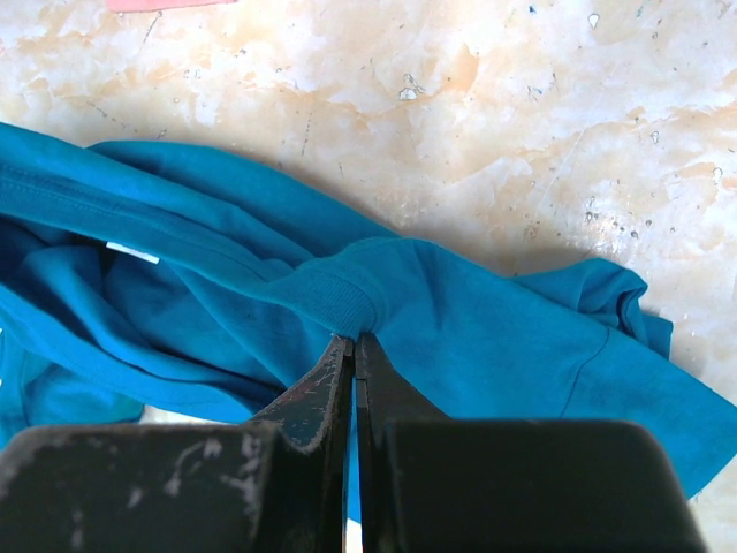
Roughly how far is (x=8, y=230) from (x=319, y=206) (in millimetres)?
143

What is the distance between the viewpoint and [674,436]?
18.2 centimetres

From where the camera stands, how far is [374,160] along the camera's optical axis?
225 mm

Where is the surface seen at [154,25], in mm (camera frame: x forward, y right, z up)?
(241, -115, 137)

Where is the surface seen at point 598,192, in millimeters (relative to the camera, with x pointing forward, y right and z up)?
(203, 104, 39)

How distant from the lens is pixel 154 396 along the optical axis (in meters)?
0.208

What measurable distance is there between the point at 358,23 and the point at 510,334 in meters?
0.162

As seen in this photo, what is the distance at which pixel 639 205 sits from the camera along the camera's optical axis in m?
0.200

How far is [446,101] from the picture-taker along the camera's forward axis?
8.35 inches

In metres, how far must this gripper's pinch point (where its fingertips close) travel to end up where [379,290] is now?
0.025

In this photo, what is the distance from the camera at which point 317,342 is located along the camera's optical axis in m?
0.196

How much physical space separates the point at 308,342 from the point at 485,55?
0.501ft

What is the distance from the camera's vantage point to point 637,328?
0.192 meters

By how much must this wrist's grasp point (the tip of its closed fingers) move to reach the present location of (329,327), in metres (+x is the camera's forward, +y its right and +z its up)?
(0.001, -0.009, 0.004)

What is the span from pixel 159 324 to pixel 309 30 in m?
0.159

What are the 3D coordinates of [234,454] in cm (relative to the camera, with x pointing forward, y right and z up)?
(3.3, -1.0, -1.3)

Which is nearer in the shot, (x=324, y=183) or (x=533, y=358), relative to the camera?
(x=533, y=358)

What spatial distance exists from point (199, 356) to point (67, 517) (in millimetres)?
185

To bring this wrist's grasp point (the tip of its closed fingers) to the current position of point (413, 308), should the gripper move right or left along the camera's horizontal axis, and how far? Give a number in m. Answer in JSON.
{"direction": "right", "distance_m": 0.022}

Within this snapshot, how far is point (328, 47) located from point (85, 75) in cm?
14.7

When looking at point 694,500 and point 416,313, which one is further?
point 694,500

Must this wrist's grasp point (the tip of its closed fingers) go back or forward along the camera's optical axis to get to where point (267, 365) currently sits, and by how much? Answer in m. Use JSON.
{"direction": "forward", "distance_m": 0.046}

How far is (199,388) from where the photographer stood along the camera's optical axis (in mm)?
201

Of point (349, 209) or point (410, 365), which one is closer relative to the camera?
point (410, 365)

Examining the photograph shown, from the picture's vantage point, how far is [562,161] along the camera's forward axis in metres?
0.204
